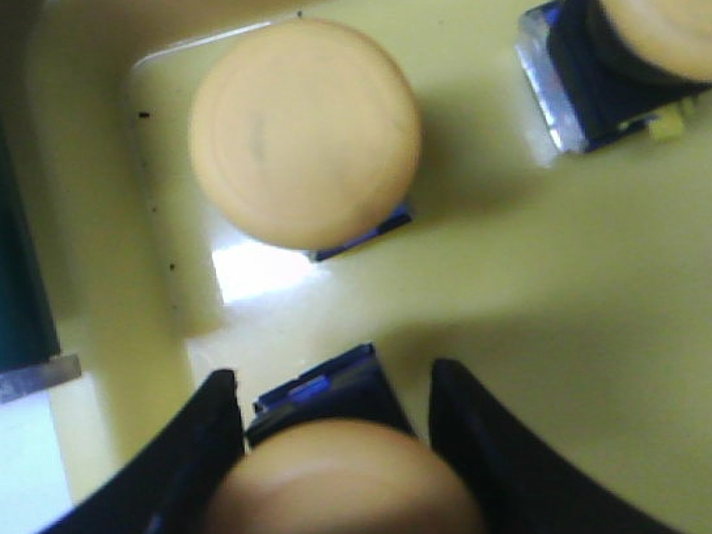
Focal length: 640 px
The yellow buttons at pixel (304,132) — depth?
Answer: I'd say 0.102m.
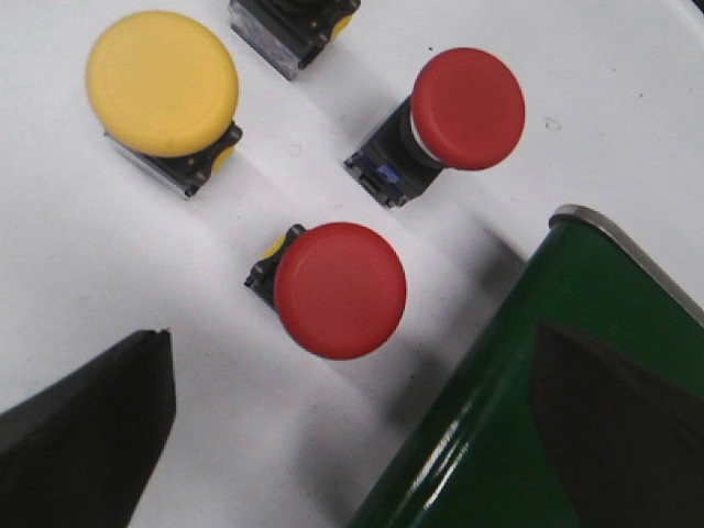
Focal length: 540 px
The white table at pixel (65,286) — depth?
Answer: I'd say 0.199m.
